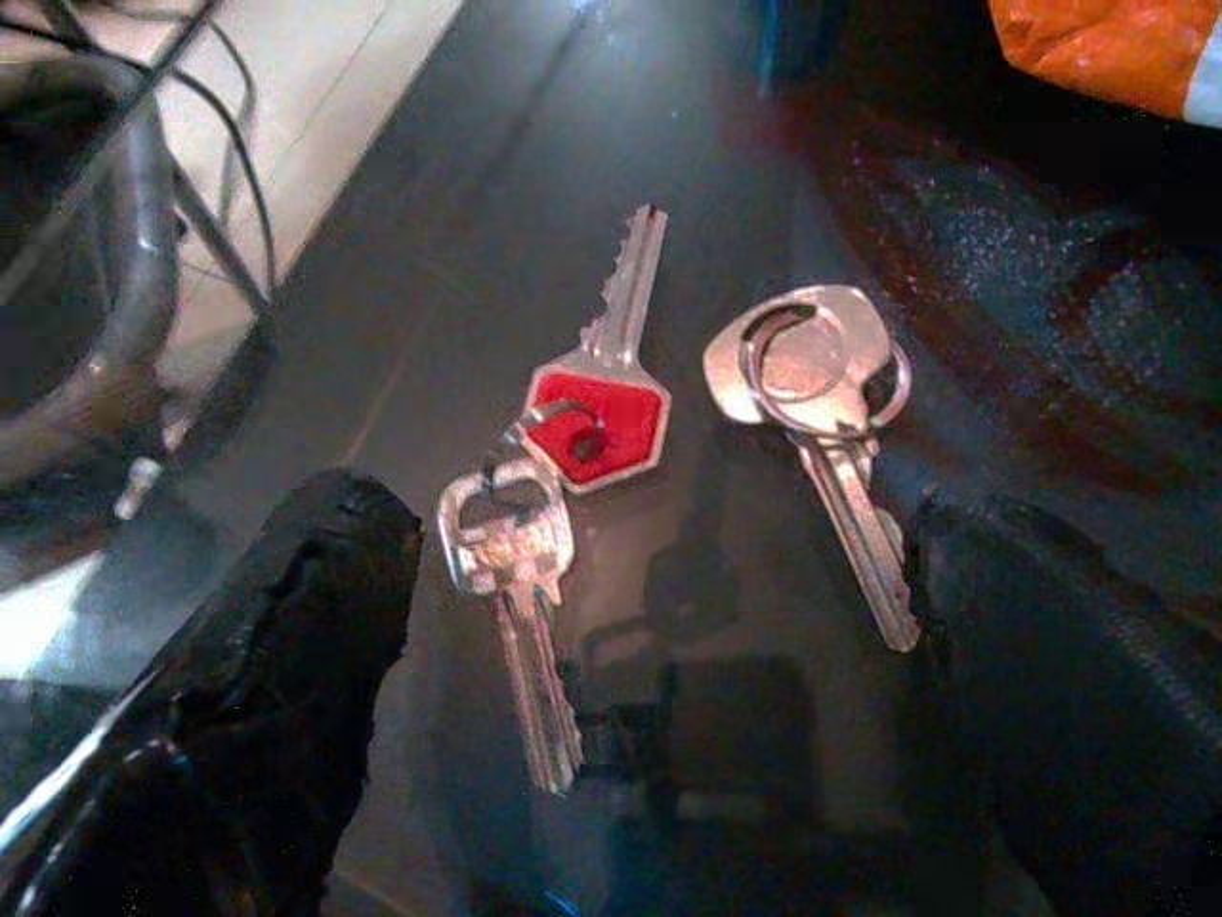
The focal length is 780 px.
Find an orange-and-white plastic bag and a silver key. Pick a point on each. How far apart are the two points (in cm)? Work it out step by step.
Orange-and-white plastic bag: pixel (1148, 56), depth ≈ 11.0 cm
Silver key: pixel (510, 558), depth ≈ 11.6 cm
Offset in the image plane ≈ 11.7 cm
Depth offset = 11.6 - 11.0 = 0.6 cm
Straight-line distance = √(offset in the image plane² + depth offset²) = √(11.7² + 0.6²) = 11.7 cm
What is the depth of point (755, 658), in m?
0.12
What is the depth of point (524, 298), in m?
0.16
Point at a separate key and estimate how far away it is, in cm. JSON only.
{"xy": [596, 449], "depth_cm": 12.0}
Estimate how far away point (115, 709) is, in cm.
6.2
